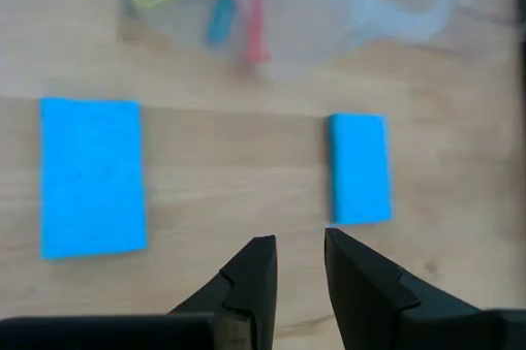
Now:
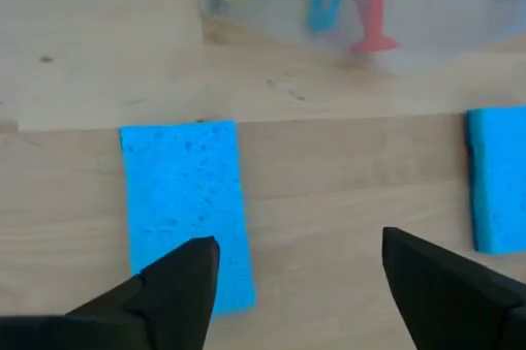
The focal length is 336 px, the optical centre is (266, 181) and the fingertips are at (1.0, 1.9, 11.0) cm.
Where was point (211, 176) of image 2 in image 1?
[116, 144]
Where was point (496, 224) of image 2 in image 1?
[347, 202]
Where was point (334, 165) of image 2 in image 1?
[222, 147]
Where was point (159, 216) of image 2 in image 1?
[70, 172]
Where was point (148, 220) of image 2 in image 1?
[60, 175]
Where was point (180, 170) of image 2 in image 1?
[90, 138]
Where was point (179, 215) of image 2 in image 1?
[87, 173]
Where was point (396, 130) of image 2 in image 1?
[274, 124]
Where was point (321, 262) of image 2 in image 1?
[208, 221]
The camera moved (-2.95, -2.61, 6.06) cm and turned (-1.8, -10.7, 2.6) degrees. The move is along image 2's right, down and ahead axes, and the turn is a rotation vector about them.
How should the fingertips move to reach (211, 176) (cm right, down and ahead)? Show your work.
In image 1: (116, 144)
Lens distortion: small
With the camera's turn undone = (116, 144) rotated by (1.8, 10.7, -2.6) degrees = (184, 141)
Parallax in y = 141 − 176 = -35 px
Pixels from centre = 141 − 181 = -40 px
Depth = (focal length × move down − pixels from centre × move ahead) / parallax = (336 × (-2.61) − (-40) × 6.06) / (-35) = (-876.96 − (-242.4)) / (-35) = -634.56 / (-35) = 18.1 cm
Right of the camera = (x − centre x) × depth / focal length = (211 − 266) × 18.1 / 336 = -3.0 cm
Down from the camera = (y − centre y) × depth / focal length = (176 − 181) × 18.1 / 336 = -0.3 cm
From the fingertips = (right, down, depth) − fingertips = (-3.0, -0.3, 18.1) − (1.0, 1.9, 11.0) = (-4.0, -2.2, 7.1) cm
Would closing now pinch that exact spot? no
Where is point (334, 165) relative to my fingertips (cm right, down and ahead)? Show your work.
In image 1: (222, 147)
Lens distortion: small
With the camera's turn undone = (222, 147) rotated by (1.8, 10.7, -2.6) degrees = (283, 137)
Parallax in x = 283 − 334 = -51 px
Pixels from centre = 283 − 266 = 17 px
Depth = (focal length × move right − pixels from centre × move ahead) / parallax = (336 × (-2.95) − 17 × 6.06) / (-51) = (-991.2 − 103.02) / (-51) = -1094.22 / (-51) = 21.5 cm
Right of the camera = (x − centre x) × depth / focal length = (334 − 266) × 21.5 / 336 = 4.4 cm
Down from the camera = (y − centre y) × depth / focal length = (165 − 181) × 21.5 / 336 = -1.0 cm
From the fingertips = (right, down, depth) − fingertips = (4.4, -1.0, 21.5) − (1.0, 1.9, 11.0) = (3.4, -2.9, 10.5) cm
Would closing now pinch that exact spot? no
